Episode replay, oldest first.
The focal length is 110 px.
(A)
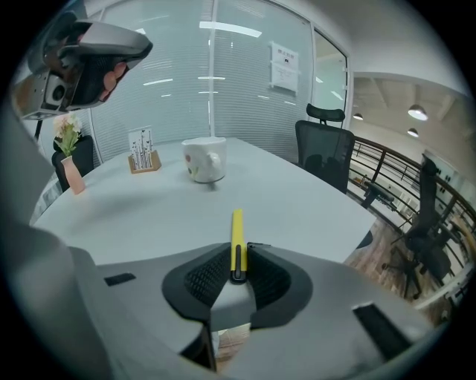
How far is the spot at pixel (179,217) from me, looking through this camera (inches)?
6.1 inches

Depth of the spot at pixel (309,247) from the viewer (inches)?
4.5 inches

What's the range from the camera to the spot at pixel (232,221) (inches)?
5.5 inches

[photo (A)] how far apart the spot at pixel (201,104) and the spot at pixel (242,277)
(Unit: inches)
40.7 inches

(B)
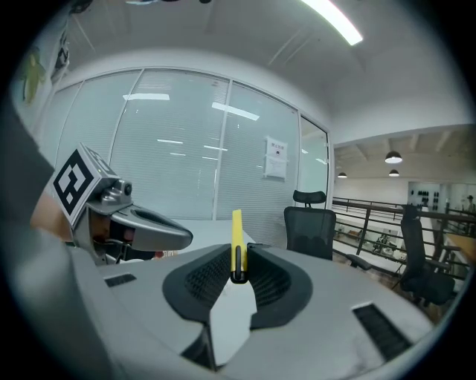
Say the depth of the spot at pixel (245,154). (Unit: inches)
46.6 inches

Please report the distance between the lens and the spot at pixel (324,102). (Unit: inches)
67.2 inches

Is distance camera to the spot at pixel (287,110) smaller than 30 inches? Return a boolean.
false

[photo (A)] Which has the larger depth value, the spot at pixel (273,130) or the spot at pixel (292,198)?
the spot at pixel (273,130)

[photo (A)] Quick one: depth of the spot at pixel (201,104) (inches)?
29.4 inches

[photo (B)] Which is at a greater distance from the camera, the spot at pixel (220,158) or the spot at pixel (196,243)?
the spot at pixel (220,158)

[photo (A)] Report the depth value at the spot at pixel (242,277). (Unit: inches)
3.4 inches

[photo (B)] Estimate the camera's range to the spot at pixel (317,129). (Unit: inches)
67.6 inches

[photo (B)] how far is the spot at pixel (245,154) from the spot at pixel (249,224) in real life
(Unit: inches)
30.3 inches

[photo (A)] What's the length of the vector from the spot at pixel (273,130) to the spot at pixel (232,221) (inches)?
46.1 inches

